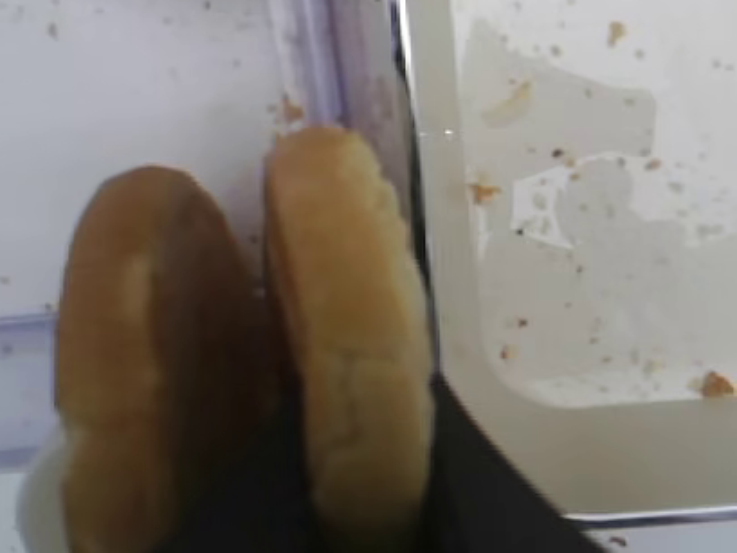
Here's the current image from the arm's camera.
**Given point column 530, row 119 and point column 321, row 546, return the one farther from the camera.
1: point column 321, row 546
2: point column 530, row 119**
2

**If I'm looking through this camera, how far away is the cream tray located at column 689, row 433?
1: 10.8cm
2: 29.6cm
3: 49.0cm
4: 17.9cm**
4

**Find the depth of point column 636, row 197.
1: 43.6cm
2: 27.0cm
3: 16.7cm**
3

